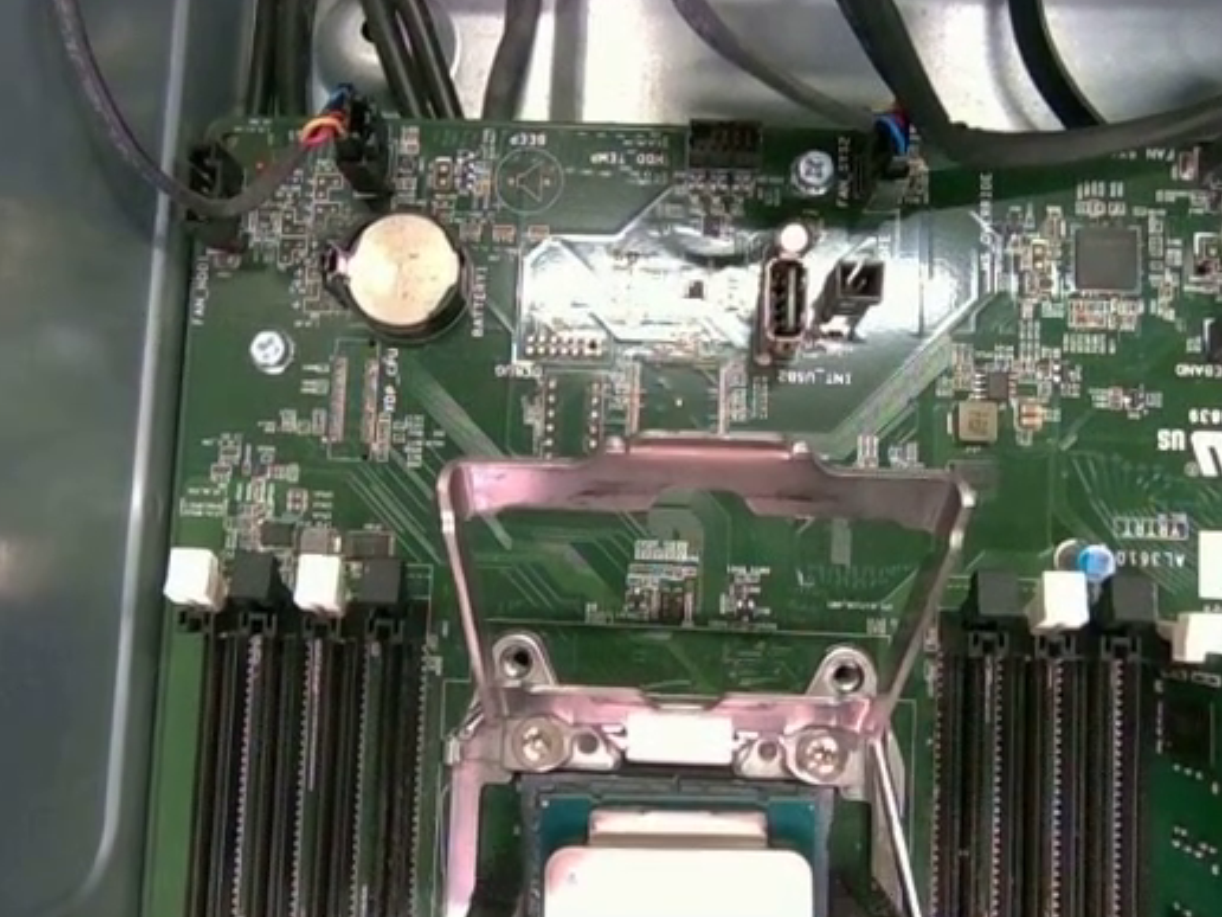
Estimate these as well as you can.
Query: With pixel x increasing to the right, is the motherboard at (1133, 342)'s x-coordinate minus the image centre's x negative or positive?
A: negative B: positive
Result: B
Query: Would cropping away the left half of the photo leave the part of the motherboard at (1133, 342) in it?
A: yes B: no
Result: A
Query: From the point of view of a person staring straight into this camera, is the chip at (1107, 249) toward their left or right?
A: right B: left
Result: B
